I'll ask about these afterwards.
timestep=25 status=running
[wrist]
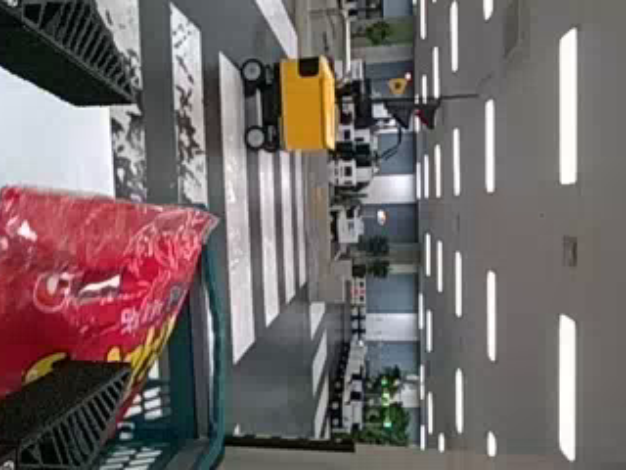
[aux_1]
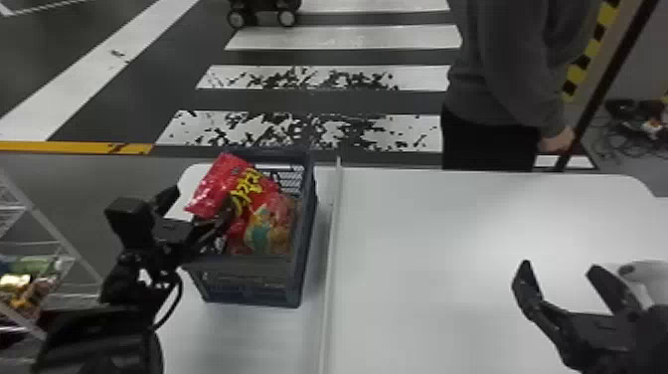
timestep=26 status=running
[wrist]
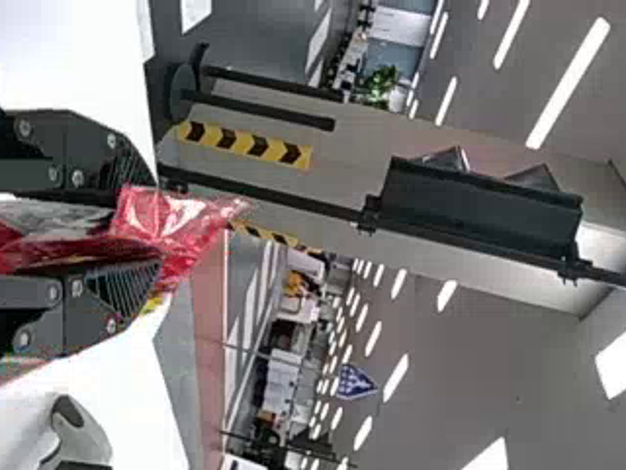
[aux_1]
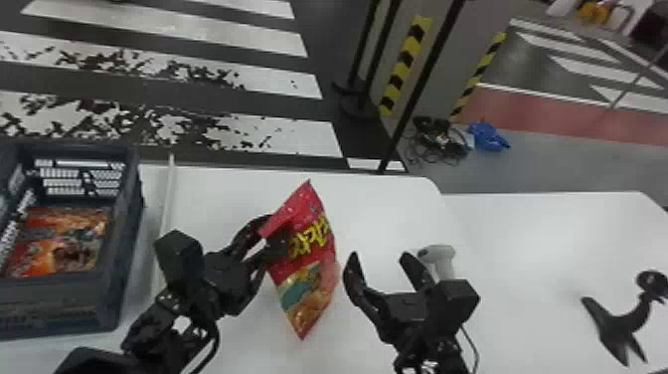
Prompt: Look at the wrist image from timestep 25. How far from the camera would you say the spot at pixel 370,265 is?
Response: 13.56m.

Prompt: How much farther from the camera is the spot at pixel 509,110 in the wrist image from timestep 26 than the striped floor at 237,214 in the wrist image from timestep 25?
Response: 1.68m.

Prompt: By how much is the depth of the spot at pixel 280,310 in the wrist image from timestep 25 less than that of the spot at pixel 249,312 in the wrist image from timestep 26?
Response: 2.35m.

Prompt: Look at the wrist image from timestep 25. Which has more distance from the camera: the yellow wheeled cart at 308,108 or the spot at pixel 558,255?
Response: The spot at pixel 558,255.

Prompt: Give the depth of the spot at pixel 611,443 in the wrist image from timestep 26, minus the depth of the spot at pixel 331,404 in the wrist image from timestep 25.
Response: -6.51m.

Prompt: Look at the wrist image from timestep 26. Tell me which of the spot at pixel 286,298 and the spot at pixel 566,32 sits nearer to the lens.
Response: The spot at pixel 566,32.

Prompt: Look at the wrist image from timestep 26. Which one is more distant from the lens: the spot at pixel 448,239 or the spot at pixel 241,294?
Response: The spot at pixel 241,294.

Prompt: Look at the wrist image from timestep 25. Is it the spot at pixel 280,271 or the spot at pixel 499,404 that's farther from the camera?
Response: The spot at pixel 499,404.

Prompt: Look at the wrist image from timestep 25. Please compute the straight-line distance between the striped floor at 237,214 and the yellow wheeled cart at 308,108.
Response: 1.02m.

